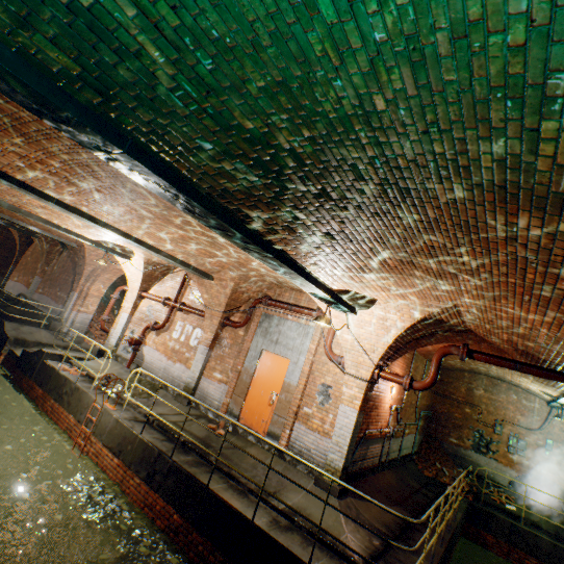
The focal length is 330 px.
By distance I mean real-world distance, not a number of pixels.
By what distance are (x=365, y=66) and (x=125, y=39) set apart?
158cm

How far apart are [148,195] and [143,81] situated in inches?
142

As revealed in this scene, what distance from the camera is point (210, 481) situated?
292 inches

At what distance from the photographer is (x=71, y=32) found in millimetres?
2182

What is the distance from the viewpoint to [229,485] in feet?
24.6

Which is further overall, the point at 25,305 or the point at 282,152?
the point at 25,305

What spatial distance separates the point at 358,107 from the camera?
2181 millimetres

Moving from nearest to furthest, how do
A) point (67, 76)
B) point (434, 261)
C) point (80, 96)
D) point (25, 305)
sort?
point (67, 76)
point (80, 96)
point (434, 261)
point (25, 305)

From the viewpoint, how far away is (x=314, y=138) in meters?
2.65

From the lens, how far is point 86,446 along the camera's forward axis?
9.58 metres

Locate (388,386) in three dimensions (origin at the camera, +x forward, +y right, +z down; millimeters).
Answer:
(10272, 3312, 3193)

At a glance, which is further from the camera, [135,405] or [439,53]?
[135,405]

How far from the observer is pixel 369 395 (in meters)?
8.36

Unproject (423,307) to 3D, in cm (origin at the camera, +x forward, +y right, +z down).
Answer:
(642, 278, 49)

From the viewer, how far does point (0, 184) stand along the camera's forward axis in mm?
9408

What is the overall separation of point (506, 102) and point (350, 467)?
9.05 m

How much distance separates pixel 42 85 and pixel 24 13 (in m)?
0.54

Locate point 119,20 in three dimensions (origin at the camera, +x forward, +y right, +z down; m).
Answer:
(2.04, -1.01, -1.63)

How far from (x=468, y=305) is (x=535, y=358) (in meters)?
3.25

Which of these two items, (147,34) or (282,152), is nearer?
(147,34)

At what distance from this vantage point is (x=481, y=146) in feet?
6.85

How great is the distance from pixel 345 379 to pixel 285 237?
196 inches

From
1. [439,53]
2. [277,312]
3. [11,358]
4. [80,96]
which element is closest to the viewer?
[439,53]
